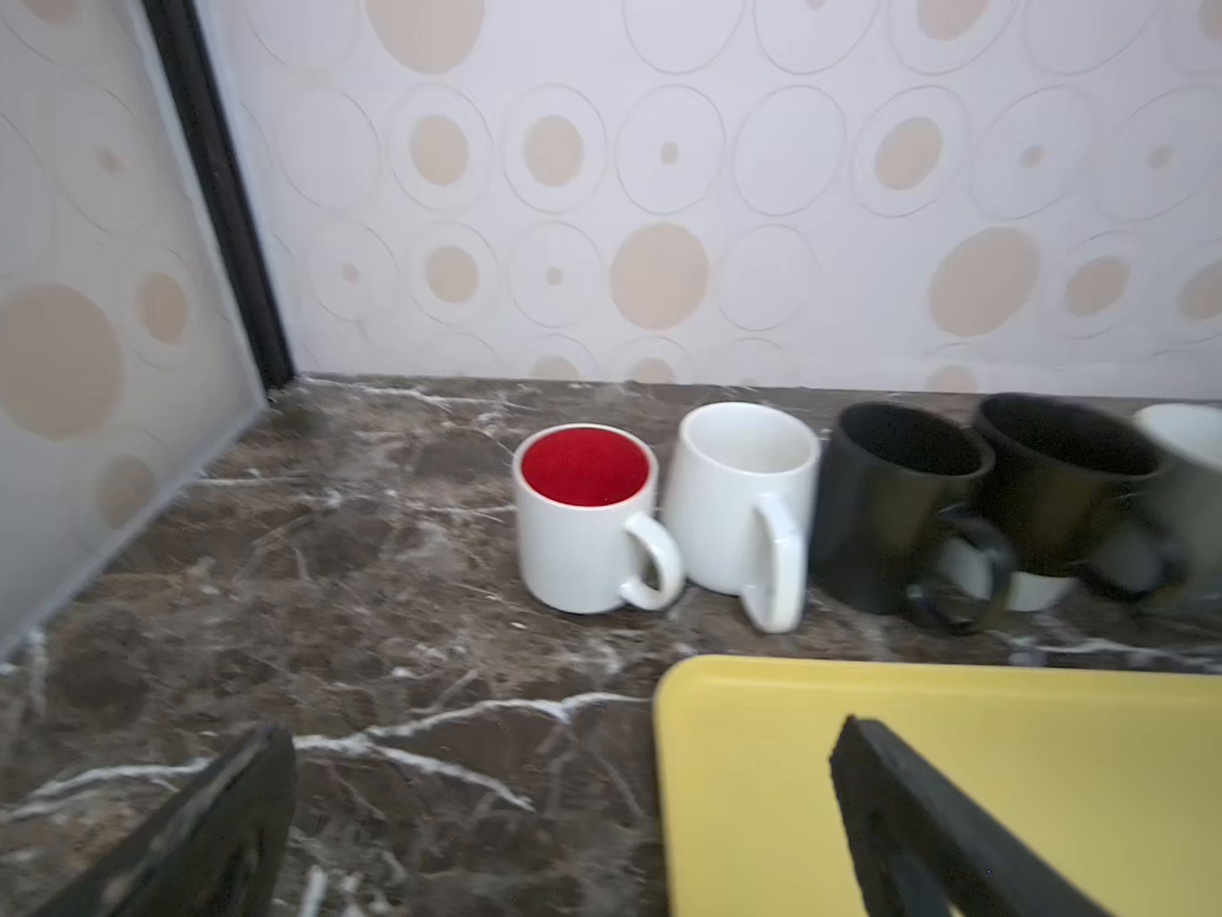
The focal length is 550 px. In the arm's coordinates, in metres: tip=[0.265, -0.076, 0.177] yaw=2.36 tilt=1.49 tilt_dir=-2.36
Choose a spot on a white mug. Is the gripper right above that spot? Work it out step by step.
White mug: at (738, 499)
Spot straight below the gripper: below the picture
Offset right in the picture ≈ 0.107 m
Offset up in the picture ≈ 0.198 m
Picture right, in the arm's axes = (cos(yaw), sin(yaw)) = (cos(2.36), sin(2.36)) = (-0.710, 0.704)
Picture up, in the arm's axes = (-sin(yaw), cos(yaw)) = (-0.704, -0.710)
Move = offset right × picture right + offset up × picture up = 0.107 × (-0.710, 0.704) + 0.198 × (-0.704, -0.710) = (-0.215, -0.065) m
New position = tip + move = (0.265, -0.076) + (-0.215, -0.065) = (0.050, -0.141) m
Distance to move = √((-0.215)² + (-0.065)²) = 0.225 m
Lined up (within 0.02 m)? 0.225 ≥ 0.02, so no
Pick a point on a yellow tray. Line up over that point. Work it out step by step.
Yellow tray: at (1176, 786)
Spot straight below the gripper: below the picture
Offset right in the picture ≈ 0.306 m
Offset up in the picture ≈ 0.087 m
Picture right, in the arm's axes = (cos(yaw), sin(yaw)) = (cos(2.36), sin(2.36)) = (-0.710, 0.704)
Picture up, in the arm's axes = (-sin(yaw), cos(yaw)) = (-0.704, -0.710)
Move = offset right × picture right + offset up × picture up = 0.306 × (-0.710, 0.704) + 0.087 × (-0.704, -0.710) = (-0.279, 0.154) m
New position = tip + move = (0.265, -0.076) + (-0.279, 0.154) = (-0.014, 0.078) m
Distance to move = √((-0.279)² + 0.154²) = 0.319 m
Lined up to begin with (within 0.02 m)? 0.319 ≥ 0.02, so no
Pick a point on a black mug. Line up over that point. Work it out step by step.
Black mug: at (906, 522)
Spot straight below the gripper: below the picture
Offset right in the picture ≈ 0.196 m
Offset up in the picture ≈ 0.180 m
Picture right, in the arm's axes = (cos(yaw), sin(yaw)) = (cos(2.36), sin(2.36)) = (-0.710, 0.704)
Picture up, in the arm's axes = (-sin(yaw), cos(yaw)) = (-0.704, -0.710)
Move = offset right × picture right + offset up × picture up = 0.196 × (-0.710, 0.704) + 0.180 × (-0.704, -0.710) = (-0.266, 0.010) m
New position = tip + move = (0.265, -0.076) + (-0.266, 0.010) = (-0.001, -0.066) m
Distance to move = √((-0.266)² + 0.010²) = 0.266 m
Lined up to begin with (within 0.02 m)? 0.266 ≥ 0.02, so no
